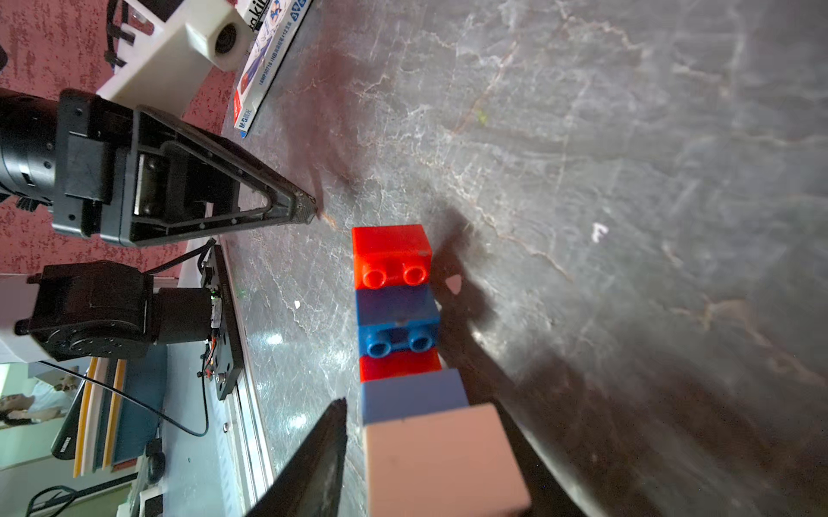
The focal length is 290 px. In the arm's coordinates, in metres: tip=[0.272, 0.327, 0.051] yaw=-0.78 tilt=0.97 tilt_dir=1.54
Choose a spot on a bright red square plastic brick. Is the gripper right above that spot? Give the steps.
Bright red square plastic brick: pixel (392, 250)
Spot straight below the gripper: (474, 396)
Gap right in the image ≈ -0.012 m
Gap up in the image ≈ 0.055 m
Image right, in the arm's axes = (cos(yaw), sin(yaw)) = (cos(-0.78), sin(-0.78)) = (0.711, -0.703)
Image up, in the arm's axes = (-sin(yaw), cos(yaw)) = (0.703, 0.711)
Move = gap right × image right + gap up × image up = -0.012 × (0.711, -0.703) + 0.055 × (0.703, 0.711) = (0.030, 0.048) m
Goal = tip + move = (0.272, 0.327) + (0.030, 0.048) = (0.302, 0.375) m
Distance to move = √(0.030² + 0.048²) = 0.057 m
Lined up (within 0.02 m)? 0.057 ≥ 0.02, so no
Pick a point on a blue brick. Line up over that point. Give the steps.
Blue brick: pixel (398, 316)
Spot straight below the gripper: (474, 396)
Gap right in the image ≈ -0.007 m
Gap up in the image ≈ 0.031 m
Image right, in the arm's axes = (cos(yaw), sin(yaw)) = (cos(-0.78), sin(-0.78)) = (0.711, -0.703)
Image up, in the arm's axes = (-sin(yaw), cos(yaw)) = (0.703, 0.711)
Move = gap right × image right + gap up × image up = -0.007 × (0.711, -0.703) + 0.031 × (0.703, 0.711) = (0.017, 0.027) m
Goal = tip + move = (0.272, 0.327) + (0.017, 0.027) = (0.289, 0.354) m
Distance to move = √(0.017² + 0.027²) = 0.032 m
Lined up to begin with (within 0.02 m)? 0.032 ≥ 0.02, so no
